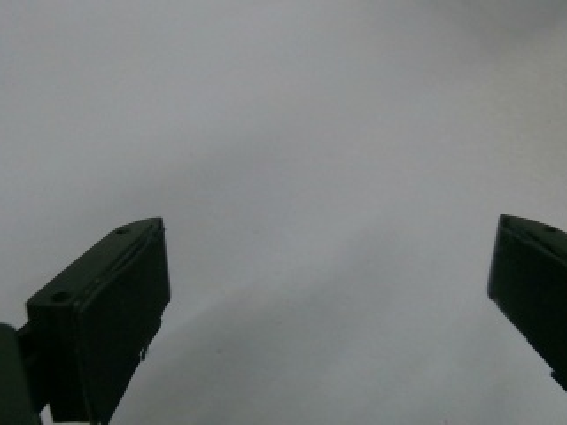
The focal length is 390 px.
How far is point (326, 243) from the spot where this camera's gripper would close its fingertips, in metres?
0.04

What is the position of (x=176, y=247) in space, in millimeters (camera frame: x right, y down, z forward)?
(-40, 13, 144)

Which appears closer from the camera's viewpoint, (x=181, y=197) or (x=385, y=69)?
(x=181, y=197)

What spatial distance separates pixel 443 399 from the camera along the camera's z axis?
0.390 ft

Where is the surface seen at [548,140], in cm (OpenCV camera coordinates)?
(13.6, -3.7, 19.3)

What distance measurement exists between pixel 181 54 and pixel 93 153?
0.08 m

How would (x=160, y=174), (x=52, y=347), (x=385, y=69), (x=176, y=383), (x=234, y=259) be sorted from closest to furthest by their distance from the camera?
(x=52, y=347)
(x=176, y=383)
(x=234, y=259)
(x=160, y=174)
(x=385, y=69)

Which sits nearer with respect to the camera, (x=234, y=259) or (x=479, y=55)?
(x=234, y=259)

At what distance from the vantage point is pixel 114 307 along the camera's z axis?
0.229 feet

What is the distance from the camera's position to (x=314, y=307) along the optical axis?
13.4 centimetres

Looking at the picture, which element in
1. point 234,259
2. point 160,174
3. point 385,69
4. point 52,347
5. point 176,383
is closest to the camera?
point 52,347

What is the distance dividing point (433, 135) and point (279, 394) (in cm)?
14.0

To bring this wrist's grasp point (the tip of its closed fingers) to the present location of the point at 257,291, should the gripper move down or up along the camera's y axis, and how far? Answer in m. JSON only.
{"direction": "down", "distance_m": 0.020}

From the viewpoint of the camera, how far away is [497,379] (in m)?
0.12

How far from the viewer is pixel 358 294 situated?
0.14 meters

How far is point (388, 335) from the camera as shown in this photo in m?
0.13

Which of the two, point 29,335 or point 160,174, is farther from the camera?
point 160,174

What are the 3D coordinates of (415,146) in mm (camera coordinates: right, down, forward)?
(64, -32, 184)

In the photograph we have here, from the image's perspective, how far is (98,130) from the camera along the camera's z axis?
175mm

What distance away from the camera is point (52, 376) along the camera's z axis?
2.44 inches

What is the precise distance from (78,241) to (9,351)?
3.65 inches

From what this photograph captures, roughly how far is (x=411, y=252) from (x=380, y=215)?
2.0cm

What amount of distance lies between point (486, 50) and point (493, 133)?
79mm

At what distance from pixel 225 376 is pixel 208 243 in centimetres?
4.8

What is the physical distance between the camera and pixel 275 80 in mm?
206

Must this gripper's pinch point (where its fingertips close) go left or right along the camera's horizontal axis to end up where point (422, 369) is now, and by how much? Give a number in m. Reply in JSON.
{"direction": "right", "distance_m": 0.034}

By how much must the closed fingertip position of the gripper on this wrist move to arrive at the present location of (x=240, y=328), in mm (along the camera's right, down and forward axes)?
(-26, 31, 14)
